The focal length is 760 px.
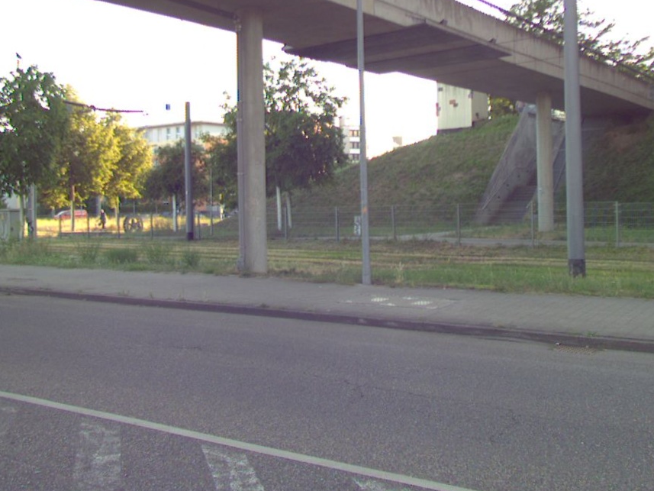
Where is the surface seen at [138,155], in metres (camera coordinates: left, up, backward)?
(14.69, 6.81, -58.01)

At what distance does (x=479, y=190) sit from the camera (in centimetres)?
3998

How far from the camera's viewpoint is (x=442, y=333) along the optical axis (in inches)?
401

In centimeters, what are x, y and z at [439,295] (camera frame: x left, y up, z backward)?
(-185, -79, -1297)

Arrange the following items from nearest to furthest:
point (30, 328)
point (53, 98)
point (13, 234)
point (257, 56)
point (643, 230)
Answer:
point (30, 328), point (257, 56), point (53, 98), point (13, 234), point (643, 230)

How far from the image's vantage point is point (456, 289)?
13.6m

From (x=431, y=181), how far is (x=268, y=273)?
26571 mm

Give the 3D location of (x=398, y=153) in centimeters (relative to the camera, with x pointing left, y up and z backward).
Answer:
(-431, 549, -4672)

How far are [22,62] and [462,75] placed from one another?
642 inches

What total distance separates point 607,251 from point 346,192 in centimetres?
2272

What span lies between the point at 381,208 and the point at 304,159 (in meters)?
8.71

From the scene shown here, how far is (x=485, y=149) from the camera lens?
43.1 meters

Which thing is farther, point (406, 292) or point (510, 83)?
point (510, 83)

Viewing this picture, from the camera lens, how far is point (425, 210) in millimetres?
39818

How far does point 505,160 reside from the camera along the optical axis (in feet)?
136

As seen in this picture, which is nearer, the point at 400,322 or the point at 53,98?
the point at 400,322

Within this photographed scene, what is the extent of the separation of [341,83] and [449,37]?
1420cm

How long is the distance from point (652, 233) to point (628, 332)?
20064 millimetres

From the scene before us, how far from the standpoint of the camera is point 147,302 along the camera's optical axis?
42.5ft

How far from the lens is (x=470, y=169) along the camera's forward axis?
42042mm

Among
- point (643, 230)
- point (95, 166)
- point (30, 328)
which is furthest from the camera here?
point (95, 166)

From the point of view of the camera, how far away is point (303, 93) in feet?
109

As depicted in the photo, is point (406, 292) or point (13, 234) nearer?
point (406, 292)
